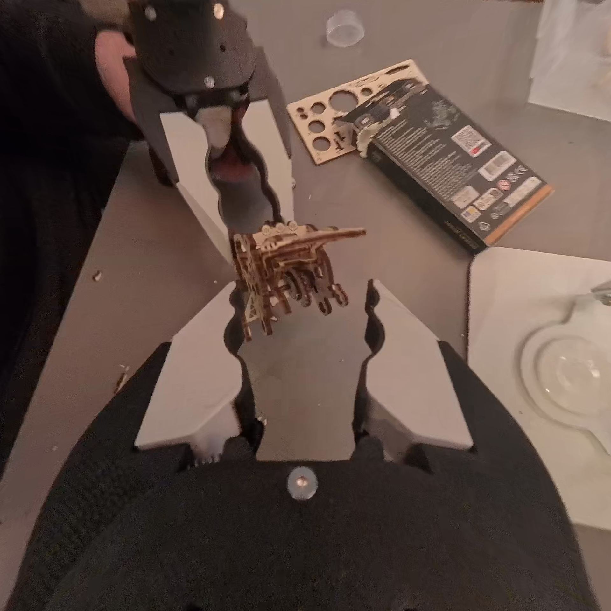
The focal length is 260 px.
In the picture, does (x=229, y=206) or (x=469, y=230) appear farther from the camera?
(x=229, y=206)

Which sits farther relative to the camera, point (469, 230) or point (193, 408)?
point (469, 230)

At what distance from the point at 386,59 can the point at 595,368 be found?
1.317ft

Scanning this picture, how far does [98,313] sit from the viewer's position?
0.254 meters

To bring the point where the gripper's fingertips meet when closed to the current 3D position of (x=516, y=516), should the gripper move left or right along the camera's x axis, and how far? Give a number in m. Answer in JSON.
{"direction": "right", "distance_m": 0.039}

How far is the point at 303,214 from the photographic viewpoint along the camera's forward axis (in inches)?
10.78

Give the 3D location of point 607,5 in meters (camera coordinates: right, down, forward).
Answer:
(0.248, -0.246, 0.210)

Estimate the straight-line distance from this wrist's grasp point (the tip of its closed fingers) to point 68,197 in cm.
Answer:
31.0

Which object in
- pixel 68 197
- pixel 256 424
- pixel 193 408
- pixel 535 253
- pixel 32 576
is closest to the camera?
pixel 32 576

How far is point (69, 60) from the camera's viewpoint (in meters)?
0.206

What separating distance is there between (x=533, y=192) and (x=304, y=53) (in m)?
0.316

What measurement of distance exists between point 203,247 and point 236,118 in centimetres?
12.3

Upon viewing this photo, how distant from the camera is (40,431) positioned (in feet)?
0.752

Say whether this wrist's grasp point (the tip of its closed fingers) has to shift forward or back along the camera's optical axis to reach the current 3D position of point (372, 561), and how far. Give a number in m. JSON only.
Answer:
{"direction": "back", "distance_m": 0.112}

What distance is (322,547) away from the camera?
4.2 centimetres

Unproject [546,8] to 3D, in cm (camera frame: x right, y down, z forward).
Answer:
(27.1, -33.4, 28.8)

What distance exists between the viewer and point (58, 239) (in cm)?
27.1

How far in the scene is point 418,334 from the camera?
93 mm

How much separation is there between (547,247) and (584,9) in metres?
0.344

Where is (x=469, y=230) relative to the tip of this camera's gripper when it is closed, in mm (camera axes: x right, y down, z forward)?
(152, -55, 86)

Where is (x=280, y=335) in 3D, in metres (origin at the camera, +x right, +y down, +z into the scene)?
(-0.024, 0.028, 0.244)

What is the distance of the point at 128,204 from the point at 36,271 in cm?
11.2

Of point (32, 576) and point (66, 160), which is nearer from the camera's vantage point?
point (32, 576)

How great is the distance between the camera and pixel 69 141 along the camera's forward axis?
11.83 inches

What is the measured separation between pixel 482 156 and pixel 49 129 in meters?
0.449

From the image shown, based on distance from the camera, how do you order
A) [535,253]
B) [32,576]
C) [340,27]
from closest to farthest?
[32,576], [535,253], [340,27]

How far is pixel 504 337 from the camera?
0.234 meters
